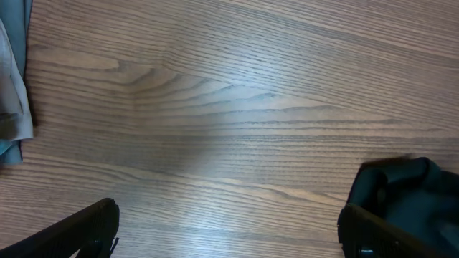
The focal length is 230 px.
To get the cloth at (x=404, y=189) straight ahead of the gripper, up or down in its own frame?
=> Down
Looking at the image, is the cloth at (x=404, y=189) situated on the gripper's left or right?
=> Right
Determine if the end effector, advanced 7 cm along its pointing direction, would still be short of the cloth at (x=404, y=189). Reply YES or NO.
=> YES
